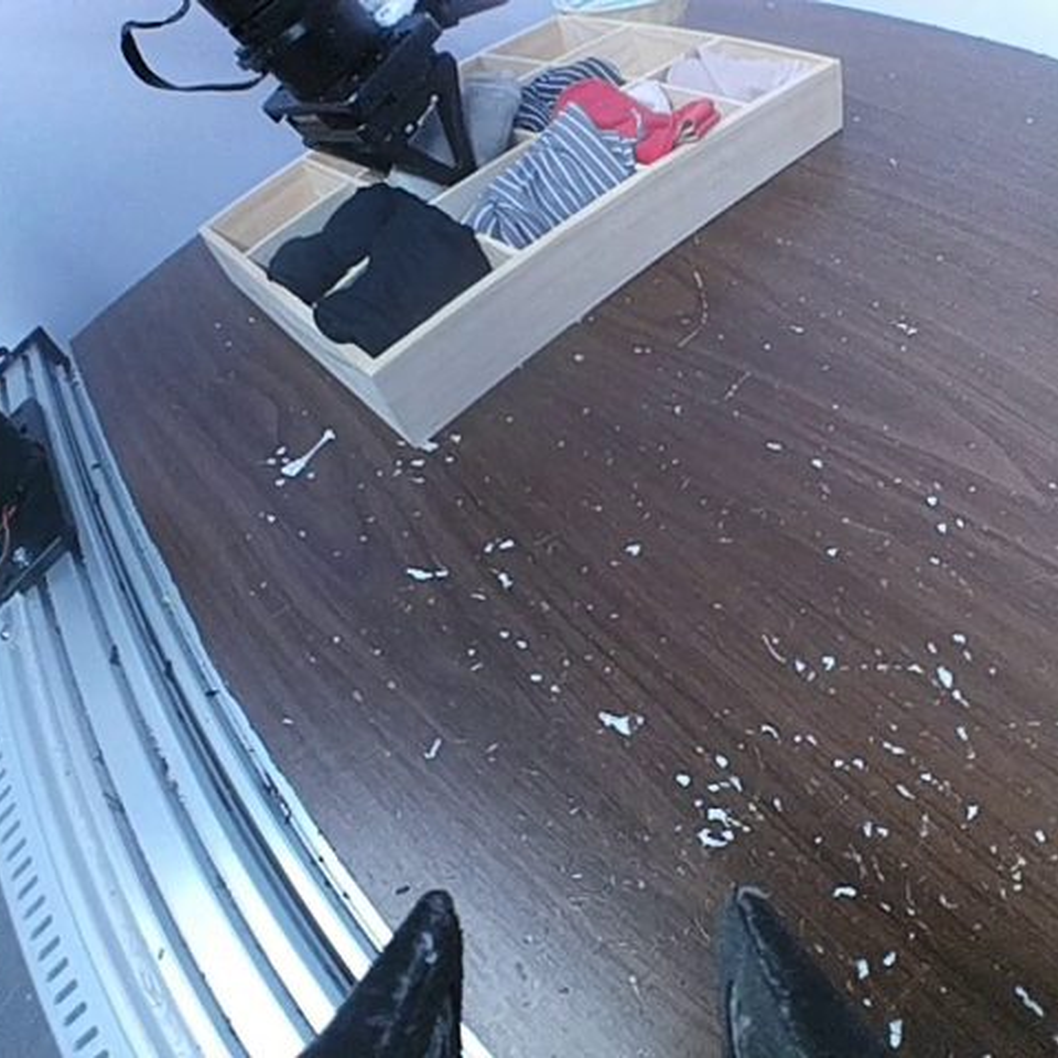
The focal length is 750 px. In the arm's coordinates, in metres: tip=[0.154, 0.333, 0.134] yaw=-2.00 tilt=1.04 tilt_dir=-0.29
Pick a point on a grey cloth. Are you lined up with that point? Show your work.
Grey cloth: pixel (578, 159)
Going straight down, the gripper lands at: (688, 955)
Error right in the image ≈ -0.014 m
Error up in the image ≈ 0.335 m
Image right, in the arm's axes = (cos(yaw), sin(yaw)) = (cos(-2.00), sin(-2.00)) = (-0.416, -0.909)
Image up, in the arm's axes = (-sin(yaw), cos(yaw)) = (0.909, -0.416)
Move = error right · image right + error up · image up = -0.014 · (-0.416, -0.909) + 0.335 · (0.909, -0.416) = (0.310, -0.127) m
New position = tip + move = (0.154, 0.333) + (0.310, -0.127) = (0.464, 0.206) m
Length of the move = √(0.310² + (-0.127)²) = 0.335 m
Lined up (within 0.02 m)? 0.335 ≥ 0.02, so no
